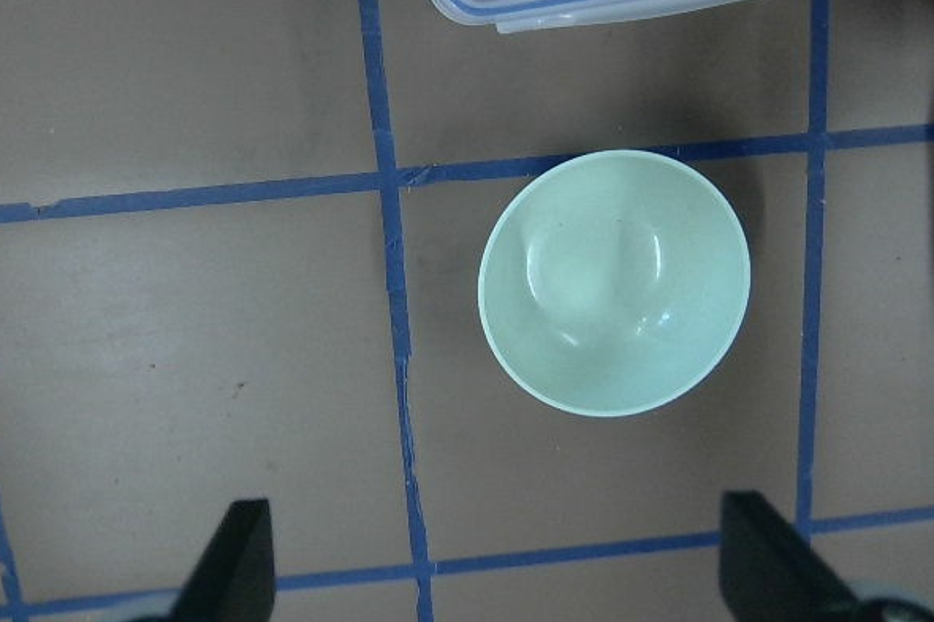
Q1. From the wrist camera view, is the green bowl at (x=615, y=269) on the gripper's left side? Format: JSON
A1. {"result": false}

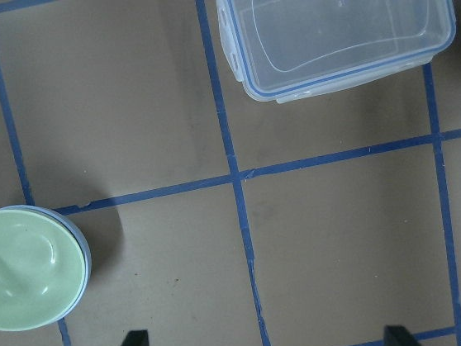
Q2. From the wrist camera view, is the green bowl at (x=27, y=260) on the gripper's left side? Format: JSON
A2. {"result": true}

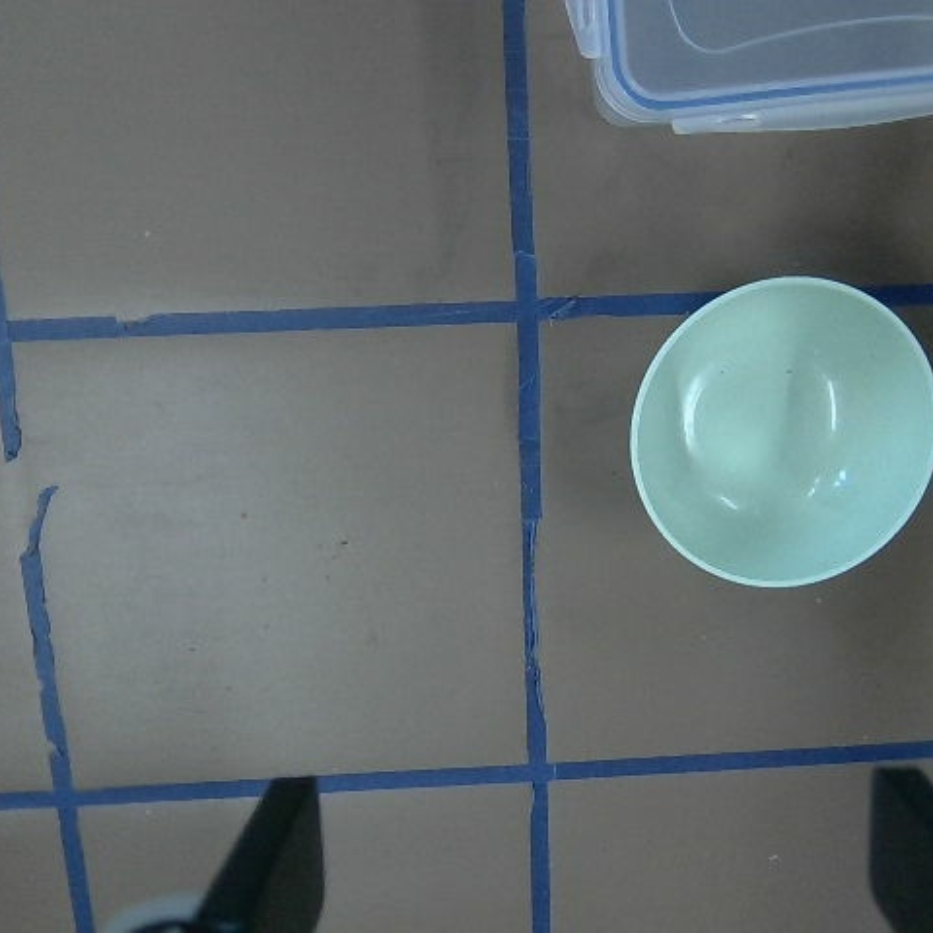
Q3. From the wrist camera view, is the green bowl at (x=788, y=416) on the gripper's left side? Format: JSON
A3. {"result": false}

